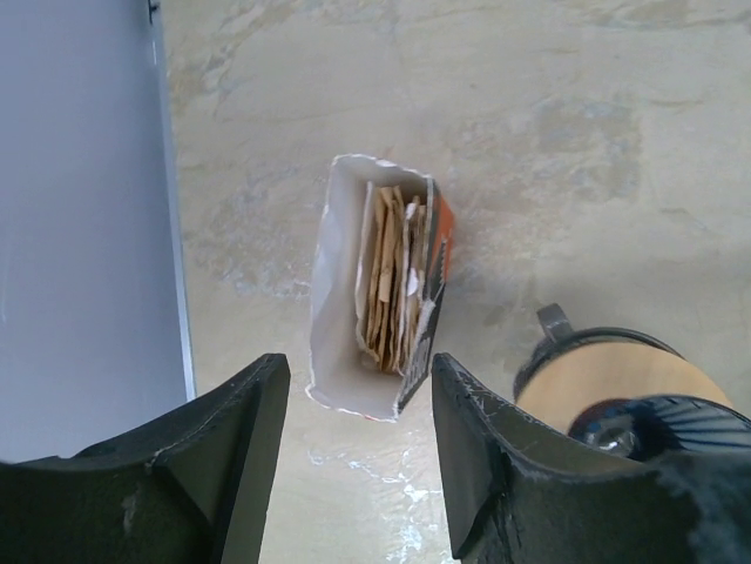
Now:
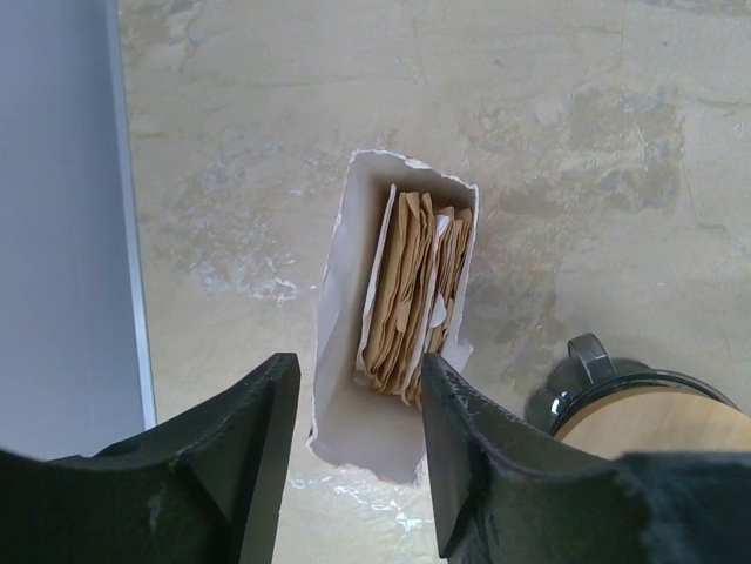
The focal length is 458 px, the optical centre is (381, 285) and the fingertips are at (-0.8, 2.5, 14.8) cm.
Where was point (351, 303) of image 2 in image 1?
[345, 281]
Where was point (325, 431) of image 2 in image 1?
[324, 382]
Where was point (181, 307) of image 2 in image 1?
[217, 308]
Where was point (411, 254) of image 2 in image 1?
[388, 236]
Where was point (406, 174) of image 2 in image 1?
[383, 174]
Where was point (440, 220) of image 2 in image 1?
[408, 206]
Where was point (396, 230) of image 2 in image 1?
[374, 217]
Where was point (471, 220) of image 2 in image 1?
[429, 203]
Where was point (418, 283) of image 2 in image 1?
[394, 260]
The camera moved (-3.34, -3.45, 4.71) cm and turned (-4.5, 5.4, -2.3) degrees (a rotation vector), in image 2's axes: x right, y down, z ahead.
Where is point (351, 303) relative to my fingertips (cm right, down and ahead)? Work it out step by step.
Same point in image 1: (345, 281)
Lens distortion: small
With the camera's turn undone = (345, 281) rotated by (4.5, -5.4, 2.3) degrees = (302, 242)
Shift in y = 242 - 303 = -61 px
Pixels from centre = 242 - 285 = -43 px
Depth = (focal length * move down - pixels from centre * move ahead) / shift = (458 * (-3.45) - (-43) * 4.71) / (-61) = (-1580.1 - (-202.53)) / (-61) = -1377.57 / (-61) = 22.6 cm
Right of the camera = (x - centre x) * depth / focal length = (351 - 381) * 22.6 / 458 = -1.5 cm
Down from the camera = (y - centre y) * depth / focal length = (303 - 285) * 22.6 / 458 = 0.9 cm
From the fingertips = (right, down, depth) - fingertips = (-1.5, 0.9, 22.6) - (-0.8, 2.5, 14.8) = (-0.7, -1.6, 7.8) cm
Between the fingers? no
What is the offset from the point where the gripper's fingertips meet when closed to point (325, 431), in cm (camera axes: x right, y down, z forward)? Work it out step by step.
Same point in image 1: (324, 382)
Lens distortion: small
With the camera's turn undone = (324, 382) rotated by (4.5, -5.4, 2.3) degrees = (277, 343)
Shift in y = 343 - 431 = -88 px
Pixels from centre = 343 - 285 = 58 px
Depth = (focal length * move down - pixels from centre * move ahead) / shift = (458 * (-3.45) - 58 * 4.71) / (-88) = (-1580.1 - 273.18) / (-88) = -1853.28 / (-88) = 21.1 cm
Right of the camera = (x - centre x) * depth / focal length = (325 - 381) * 21.1 / 458 = -2.6 cm
Down from the camera = (y - centre y) * depth / focal length = (431 - 285) * 21.1 / 458 = 6.7 cm
From the fingertips = (right, down, depth) - fingertips = (-2.6, 6.7, 21.1) - (-0.8, 2.5, 14.8) = (-1.8, 4.2, 6.3) cm
Between the fingers? no
